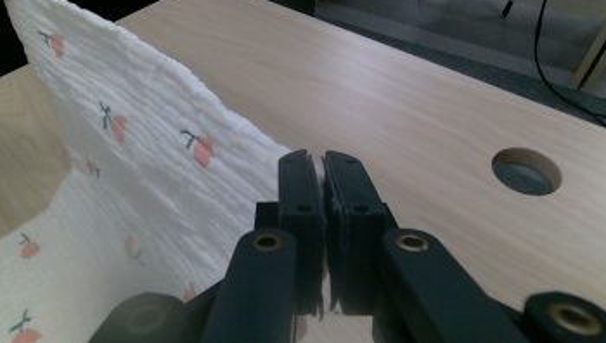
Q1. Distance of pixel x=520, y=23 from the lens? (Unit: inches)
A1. 61.6 in

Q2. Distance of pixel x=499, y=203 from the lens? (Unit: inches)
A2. 11.4 in

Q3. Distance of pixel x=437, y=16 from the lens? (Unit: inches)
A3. 65.2 in

